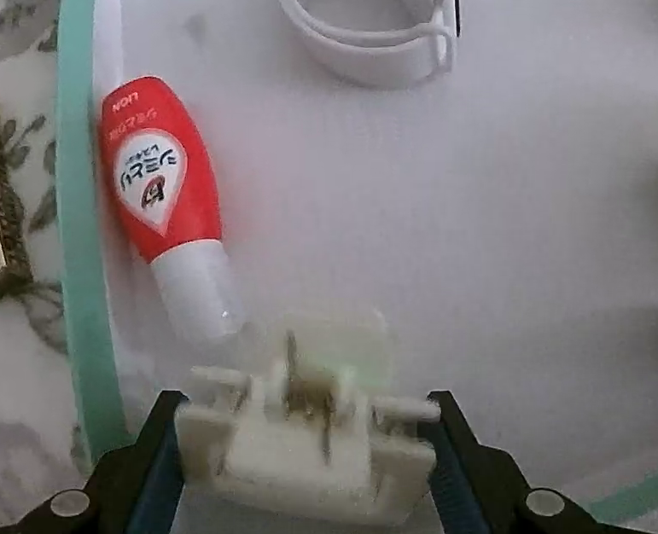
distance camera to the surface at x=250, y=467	92 mm
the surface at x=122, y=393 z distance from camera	123 mm
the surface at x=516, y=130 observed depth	145 mm
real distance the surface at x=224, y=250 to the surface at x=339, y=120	51 mm
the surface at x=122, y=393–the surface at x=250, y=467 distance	49 mm
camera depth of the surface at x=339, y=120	149 mm
